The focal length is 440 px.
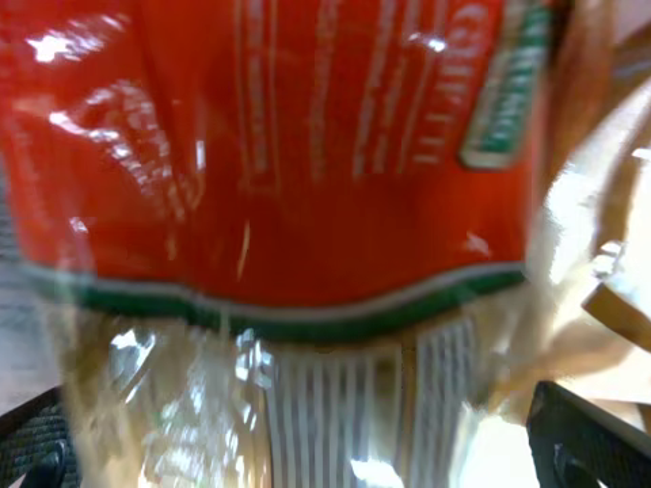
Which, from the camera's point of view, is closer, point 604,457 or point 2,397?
point 604,457

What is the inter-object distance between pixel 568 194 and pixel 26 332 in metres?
0.119

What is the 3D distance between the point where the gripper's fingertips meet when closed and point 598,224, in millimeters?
67

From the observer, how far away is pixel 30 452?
74 millimetres

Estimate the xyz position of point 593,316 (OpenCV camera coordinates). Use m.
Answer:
(0.054, 0.015, 0.090)

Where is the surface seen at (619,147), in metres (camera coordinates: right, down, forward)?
(0.051, -0.017, 0.077)

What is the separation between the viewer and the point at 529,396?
0.326 feet

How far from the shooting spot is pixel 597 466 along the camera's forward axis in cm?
7.4

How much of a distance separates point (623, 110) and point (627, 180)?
1.2 centimetres

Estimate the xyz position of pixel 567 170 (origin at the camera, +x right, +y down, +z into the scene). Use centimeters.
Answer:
(4.3, -1.3, 8.0)

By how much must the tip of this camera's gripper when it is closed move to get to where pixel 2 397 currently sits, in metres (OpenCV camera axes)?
(-0.077, 0.004, 0.011)

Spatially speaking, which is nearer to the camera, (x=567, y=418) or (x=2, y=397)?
(x=567, y=418)

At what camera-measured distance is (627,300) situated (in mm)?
87

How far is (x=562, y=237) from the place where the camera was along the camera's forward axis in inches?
3.28

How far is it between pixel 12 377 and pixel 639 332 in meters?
0.140

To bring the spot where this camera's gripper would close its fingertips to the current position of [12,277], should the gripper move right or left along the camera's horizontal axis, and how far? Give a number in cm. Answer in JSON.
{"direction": "left", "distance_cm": 6.5}

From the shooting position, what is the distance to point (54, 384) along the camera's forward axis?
10.4 cm

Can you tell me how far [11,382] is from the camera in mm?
104

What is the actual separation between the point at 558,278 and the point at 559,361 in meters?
0.020

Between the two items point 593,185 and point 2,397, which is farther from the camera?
point 2,397

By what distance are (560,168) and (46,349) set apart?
11.6 centimetres

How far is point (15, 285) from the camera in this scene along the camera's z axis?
0.094m

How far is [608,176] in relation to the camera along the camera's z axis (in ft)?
0.258
